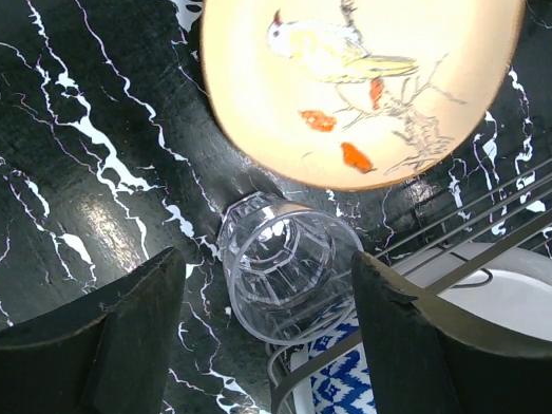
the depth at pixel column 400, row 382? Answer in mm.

94

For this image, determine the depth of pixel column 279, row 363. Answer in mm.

280

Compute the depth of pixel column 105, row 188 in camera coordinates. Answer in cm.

28

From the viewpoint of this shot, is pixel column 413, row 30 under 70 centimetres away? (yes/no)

Yes.

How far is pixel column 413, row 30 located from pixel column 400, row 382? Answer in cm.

25

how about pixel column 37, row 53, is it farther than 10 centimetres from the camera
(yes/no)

Yes.

